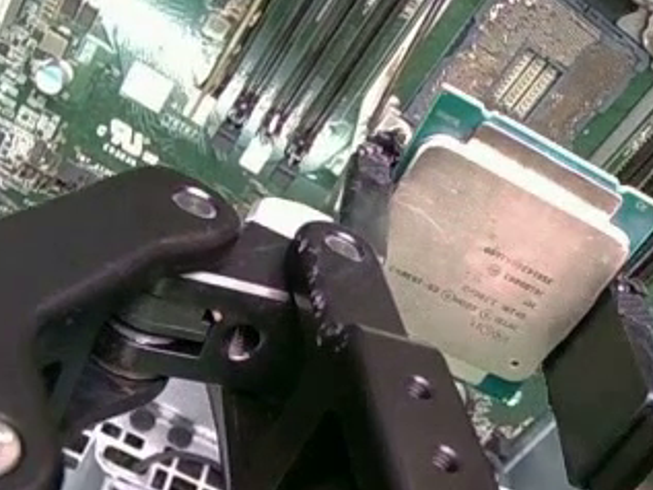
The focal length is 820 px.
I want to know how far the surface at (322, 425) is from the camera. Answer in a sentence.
The z-distance from the camera to the surface at (322, 425) is 9.0cm.
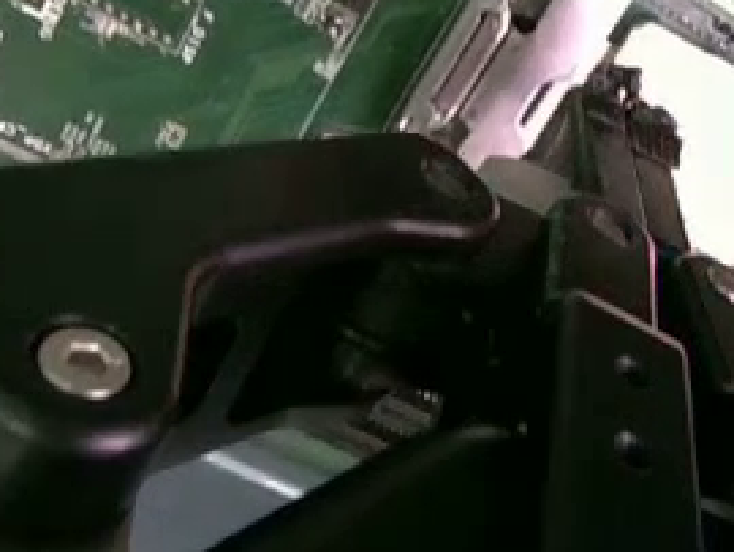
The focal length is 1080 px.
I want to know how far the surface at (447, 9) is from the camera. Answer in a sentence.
The z-distance from the camera to the surface at (447, 9) is 17.0cm.
